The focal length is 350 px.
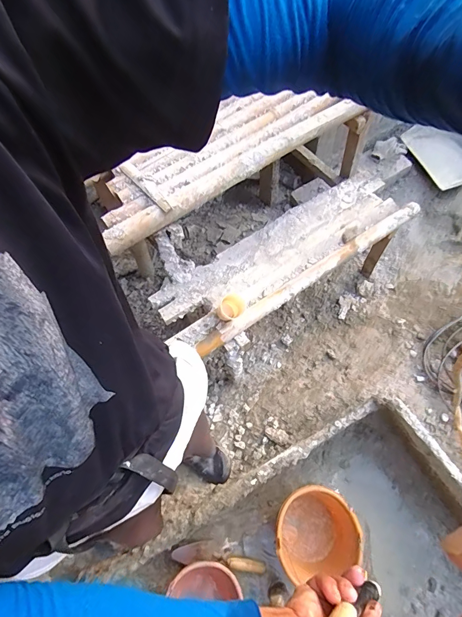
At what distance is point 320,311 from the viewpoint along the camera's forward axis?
157.1 cm

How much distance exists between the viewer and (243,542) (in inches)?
47.19

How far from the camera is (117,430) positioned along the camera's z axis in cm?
34.9

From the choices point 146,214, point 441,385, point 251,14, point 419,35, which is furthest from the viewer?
point 441,385

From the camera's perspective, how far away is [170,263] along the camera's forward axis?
108.4 cm

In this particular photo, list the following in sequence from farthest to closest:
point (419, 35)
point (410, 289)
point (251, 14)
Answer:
point (410, 289) > point (251, 14) > point (419, 35)

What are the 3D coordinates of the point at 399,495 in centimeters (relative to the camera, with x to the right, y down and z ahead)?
(60.0, 66.4, 123.9)

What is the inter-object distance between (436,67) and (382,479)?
1.407 meters

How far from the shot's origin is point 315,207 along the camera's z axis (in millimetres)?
1296

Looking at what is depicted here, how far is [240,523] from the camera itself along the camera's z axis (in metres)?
1.224

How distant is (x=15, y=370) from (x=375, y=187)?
1.355 meters

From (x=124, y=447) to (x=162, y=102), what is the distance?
328mm

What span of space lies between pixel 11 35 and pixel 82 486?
36.4 cm

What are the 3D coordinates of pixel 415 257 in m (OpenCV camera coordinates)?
(0.900, -0.250, 1.696)

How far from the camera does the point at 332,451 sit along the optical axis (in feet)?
4.273

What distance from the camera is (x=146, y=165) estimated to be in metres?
1.048

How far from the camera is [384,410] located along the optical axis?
1.210m

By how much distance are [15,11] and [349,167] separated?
52.49 inches

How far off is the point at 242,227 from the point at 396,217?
0.776 meters

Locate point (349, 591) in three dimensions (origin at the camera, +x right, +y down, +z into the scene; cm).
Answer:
(12.0, 28.7, 35.3)

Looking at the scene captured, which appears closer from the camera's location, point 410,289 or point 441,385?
point 441,385

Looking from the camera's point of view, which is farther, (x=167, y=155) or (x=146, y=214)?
(x=167, y=155)

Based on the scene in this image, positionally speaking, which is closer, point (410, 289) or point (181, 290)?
point (181, 290)
